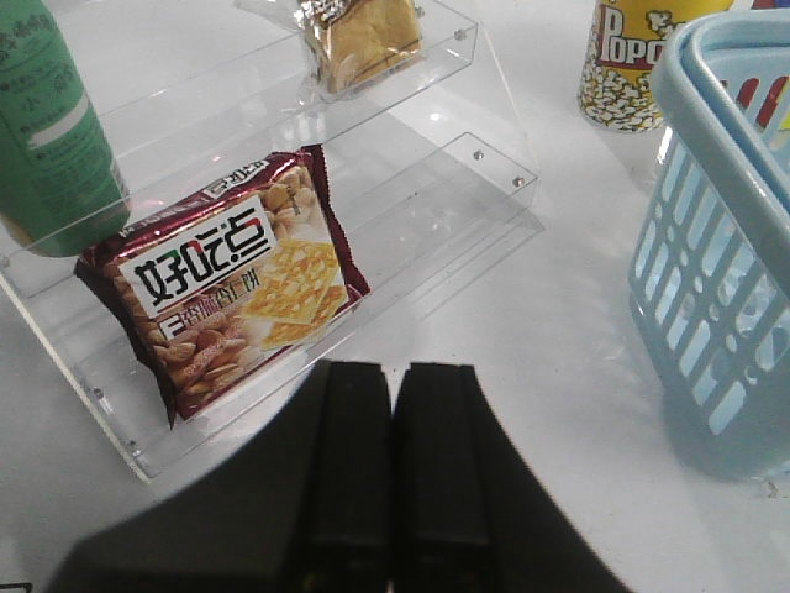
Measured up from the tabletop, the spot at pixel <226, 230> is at 115 mm.
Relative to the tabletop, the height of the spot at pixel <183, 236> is 123 mm.
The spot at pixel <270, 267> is 83 mm above the tabletop.
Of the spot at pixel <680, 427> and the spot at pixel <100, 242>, the spot at pixel <100, 242> is higher.
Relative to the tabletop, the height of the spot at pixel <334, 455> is 269 mm.
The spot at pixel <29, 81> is 201 mm above the tabletop.
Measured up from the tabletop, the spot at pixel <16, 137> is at 180 mm.
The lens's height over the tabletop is 352 mm.
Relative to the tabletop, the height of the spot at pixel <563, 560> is 278 mm.
